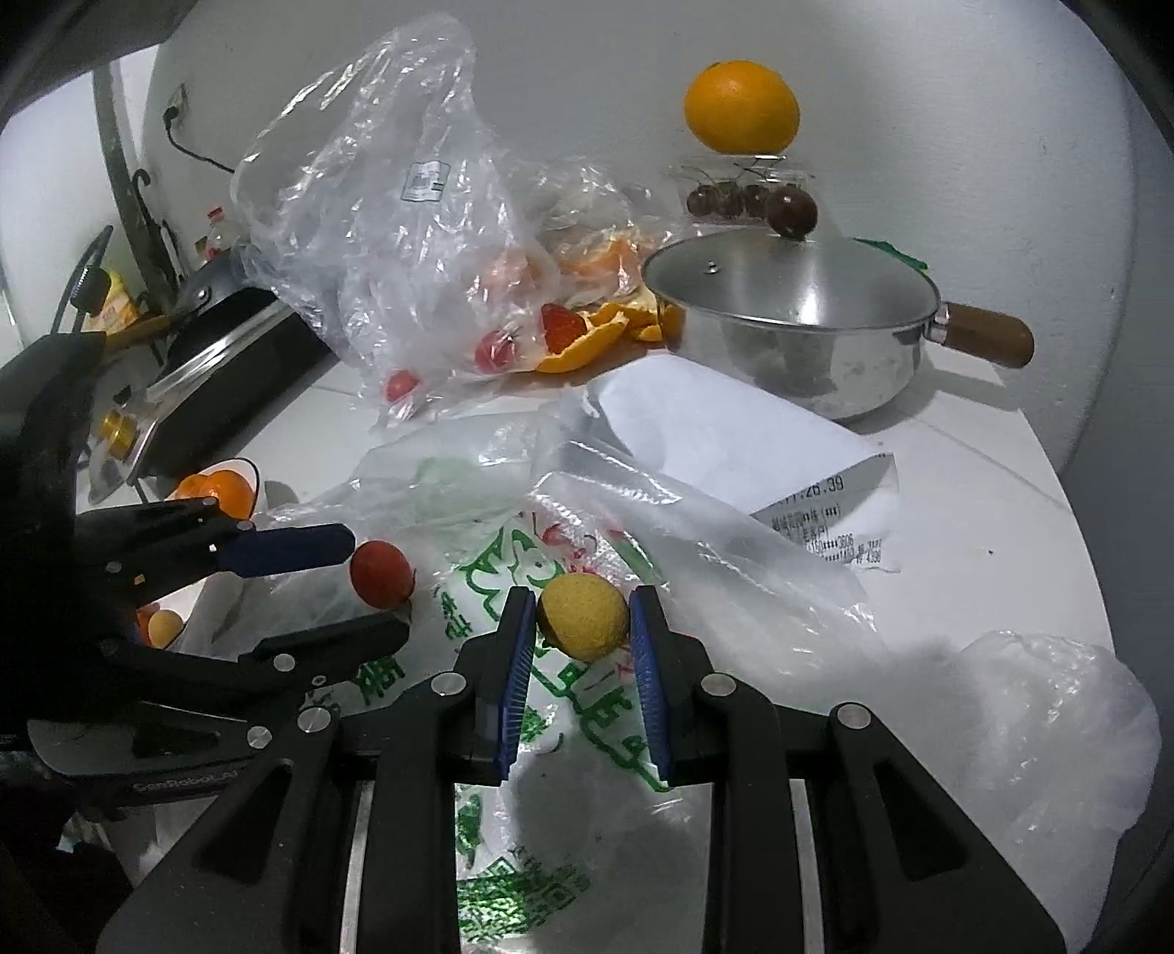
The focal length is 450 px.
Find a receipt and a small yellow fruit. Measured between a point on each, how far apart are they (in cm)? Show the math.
Receipt: at (734, 439), depth ≈ 11.9 cm
Small yellow fruit: at (582, 615), depth ≈ 11.2 cm
Gap across the image ≈ 6.2 cm
Depth gap = 11.9 − 11.2 = 0.7 cm
Distance = √(gap across the image² + depth gap²) = √(6.2² + 0.7²) = 6.2 cm
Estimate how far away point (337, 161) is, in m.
0.213
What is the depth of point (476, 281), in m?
0.255
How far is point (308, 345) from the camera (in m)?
0.405
